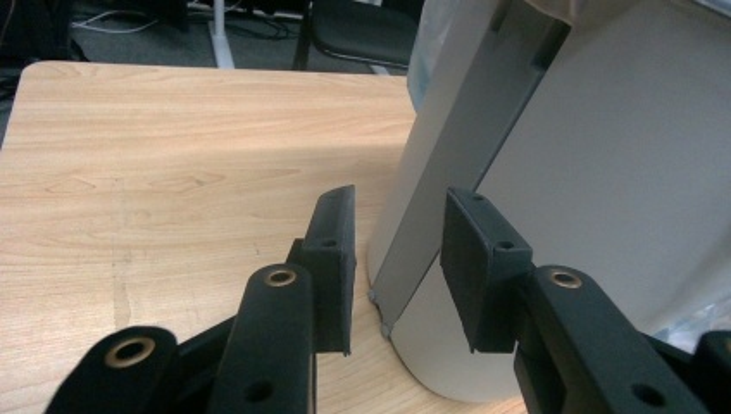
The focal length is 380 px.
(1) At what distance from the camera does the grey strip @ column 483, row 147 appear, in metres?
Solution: 0.16 m
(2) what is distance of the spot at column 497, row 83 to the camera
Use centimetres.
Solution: 15 cm
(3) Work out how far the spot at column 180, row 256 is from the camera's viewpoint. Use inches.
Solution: 11 in
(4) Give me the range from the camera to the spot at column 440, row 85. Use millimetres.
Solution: 187 mm
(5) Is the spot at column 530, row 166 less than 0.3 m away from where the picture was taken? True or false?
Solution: true
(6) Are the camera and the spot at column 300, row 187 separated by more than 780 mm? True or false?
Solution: false
